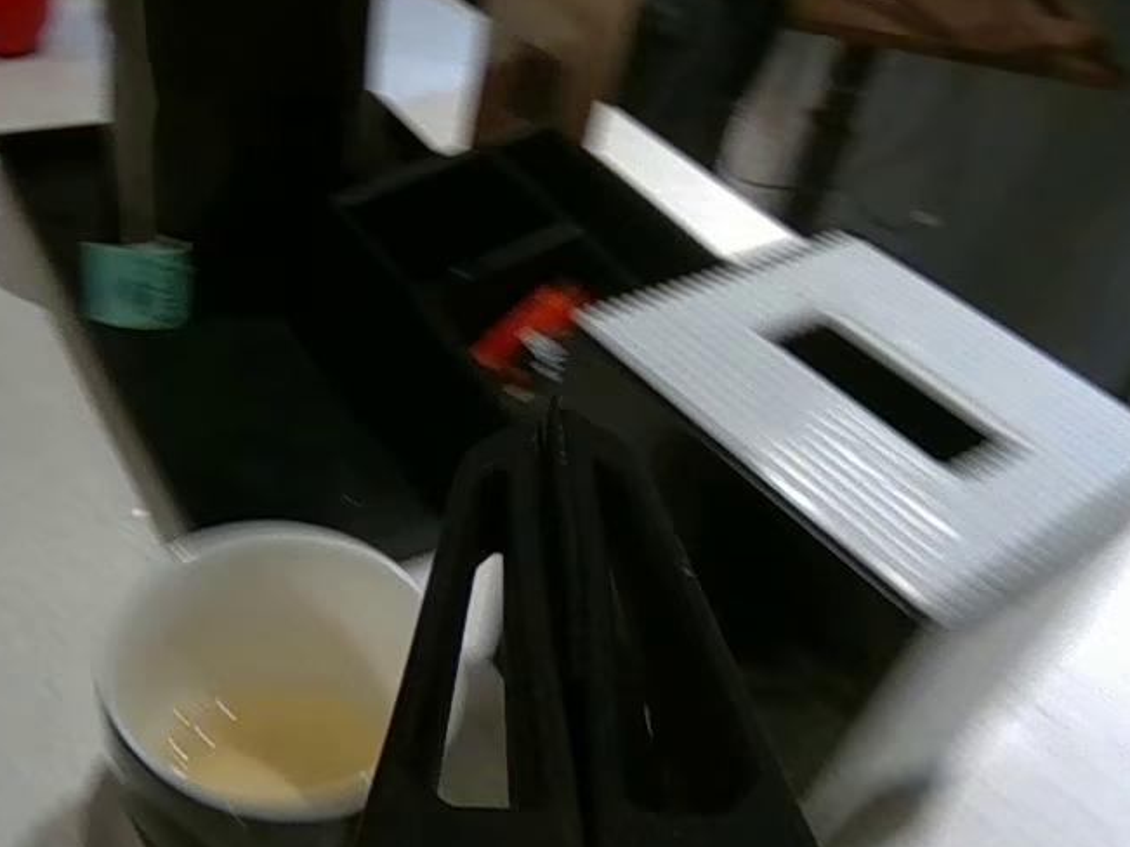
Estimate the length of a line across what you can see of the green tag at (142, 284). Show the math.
Actual size ≈ 4.9 cm
Endpoints: (84, 284), (190, 284)
Size in the image = 190 - 84 = 106 px
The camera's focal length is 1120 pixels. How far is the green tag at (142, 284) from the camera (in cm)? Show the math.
Depth = focal length × actual size / size in the image = 1120 × 4.9 / 106 = 51.8 cm
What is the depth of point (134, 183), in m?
0.519
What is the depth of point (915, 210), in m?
1.514
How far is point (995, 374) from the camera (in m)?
0.325
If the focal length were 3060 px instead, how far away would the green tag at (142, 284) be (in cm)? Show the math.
Depth = focal length × actual size / size in the image = 3060 × 4.9 / 106 = 141.5 cm
